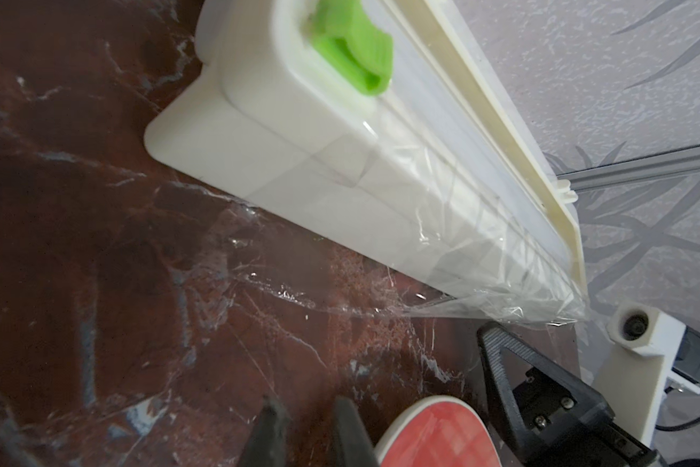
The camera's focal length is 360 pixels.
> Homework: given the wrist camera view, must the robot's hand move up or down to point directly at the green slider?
up
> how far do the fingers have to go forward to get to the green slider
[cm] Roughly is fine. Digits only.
2
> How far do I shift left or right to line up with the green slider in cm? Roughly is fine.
1 to the right
